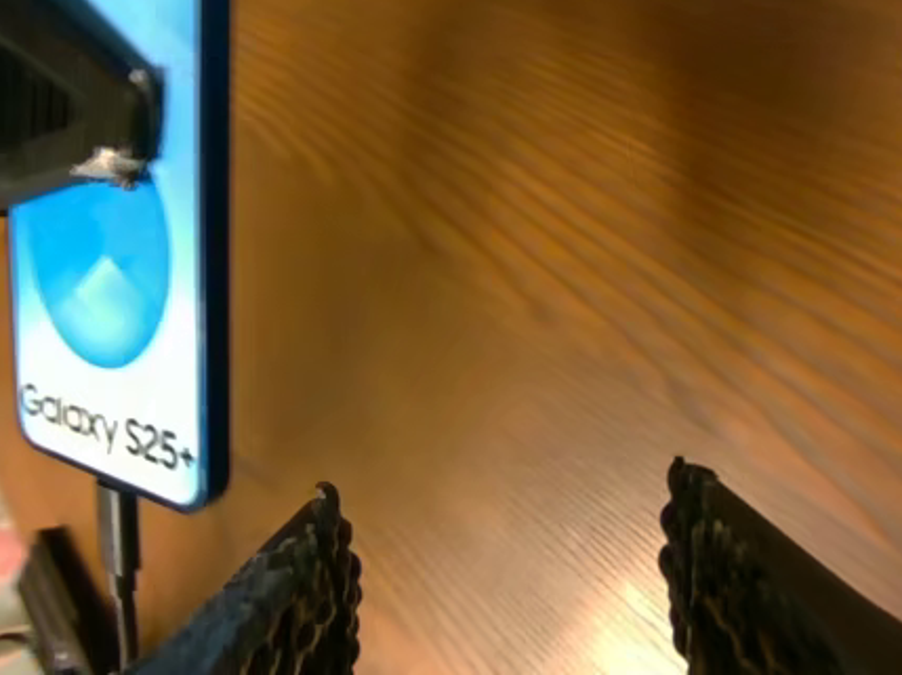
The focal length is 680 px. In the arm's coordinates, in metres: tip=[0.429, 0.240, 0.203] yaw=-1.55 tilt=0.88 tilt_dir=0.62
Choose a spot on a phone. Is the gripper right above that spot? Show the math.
Phone: pixel (120, 251)
Going straight down, the gripper lands at: (792, 500)
Error right in the image ≈ -0.087 m
Error up in the image ≈ 0.056 m
Image right, in the arm's axes = (cos(yaw), sin(yaw)) = (cos(-1.55), sin(-1.55)) = (0.021, -1.000)
Image up, in the arm's axes = (-sin(yaw), cos(yaw)) = (1.000, 0.021)
Move = error right · image right + error up · image up = -0.087 · (0.021, -1.000) + 0.056 · (1.000, 0.021) = (0.054, 0.088) m
Goal = tip + move = (0.429, 0.240) + (0.054, 0.088) = (0.483, 0.328) m
Length of the move = √(0.054² + 0.088²) = 0.103 m
Lined up (within 0.02 m)? 0.103 ≥ 0.02, so no
